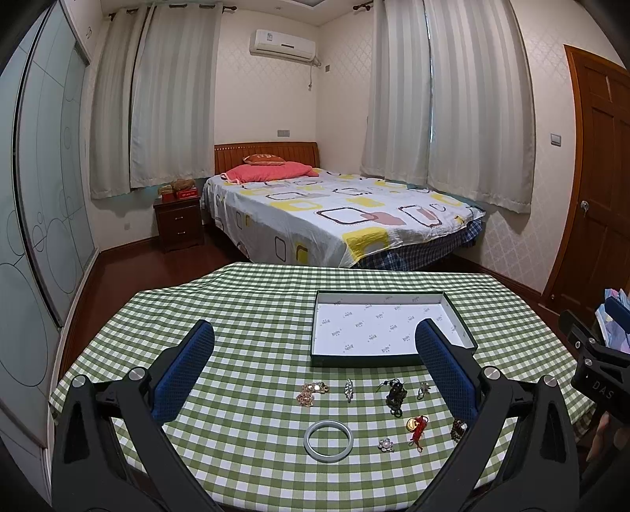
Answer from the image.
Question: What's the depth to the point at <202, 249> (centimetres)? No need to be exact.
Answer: 209 cm.

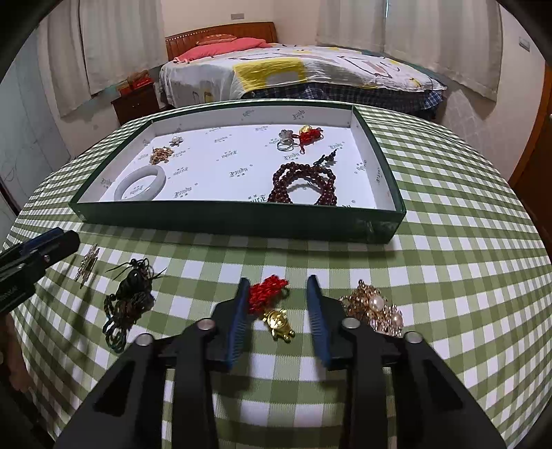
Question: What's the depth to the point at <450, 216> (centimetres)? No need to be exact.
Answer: 16 cm.

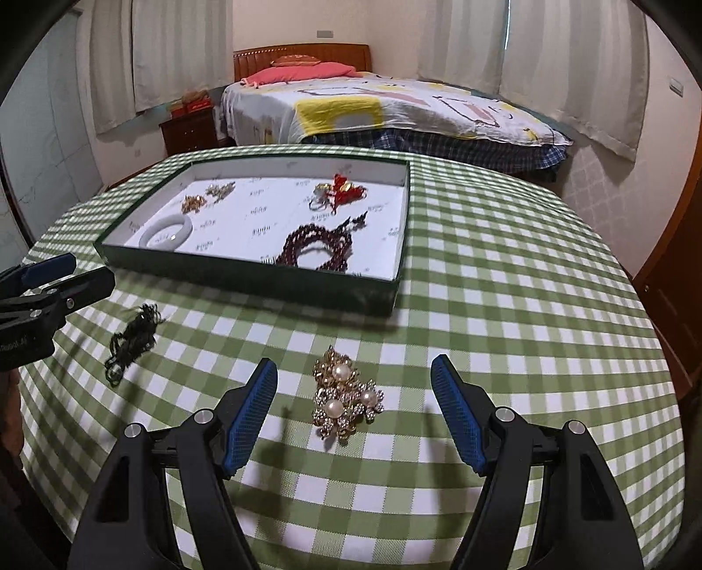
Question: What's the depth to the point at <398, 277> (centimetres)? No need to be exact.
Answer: 15 cm.

